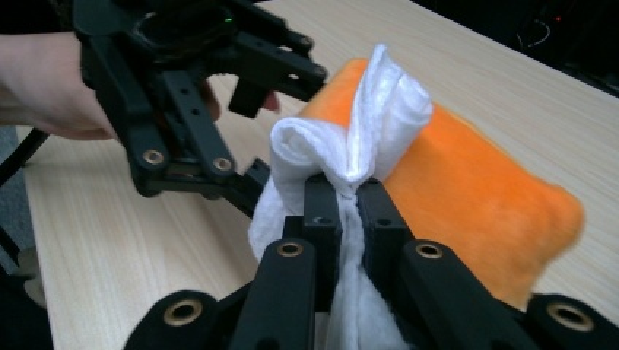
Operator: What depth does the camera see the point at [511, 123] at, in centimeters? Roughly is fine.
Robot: I'd estimate 34 centimeters.
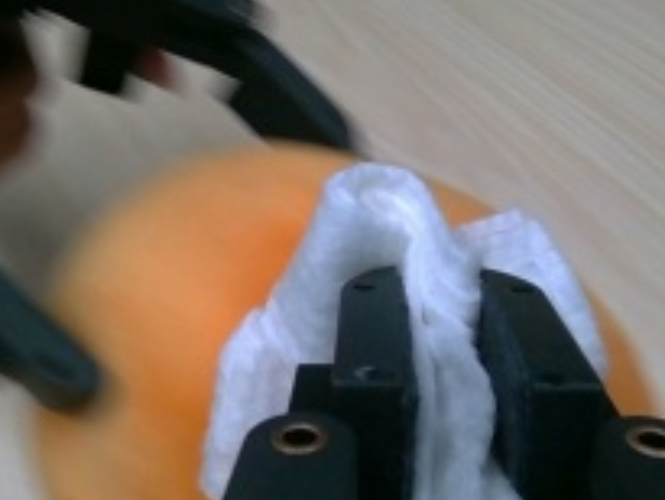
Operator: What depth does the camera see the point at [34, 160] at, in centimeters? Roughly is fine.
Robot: I'd estimate 30 centimeters.
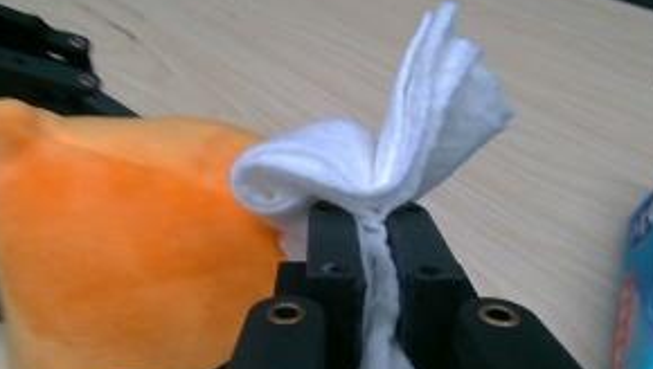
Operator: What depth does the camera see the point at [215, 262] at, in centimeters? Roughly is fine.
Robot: I'd estimate 11 centimeters.
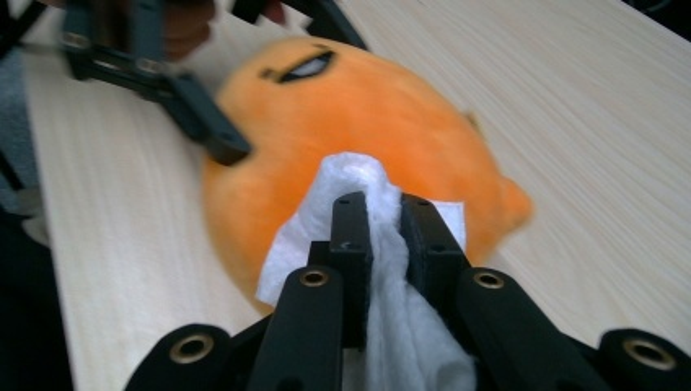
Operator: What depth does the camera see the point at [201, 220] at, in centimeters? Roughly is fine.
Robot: I'd estimate 20 centimeters.
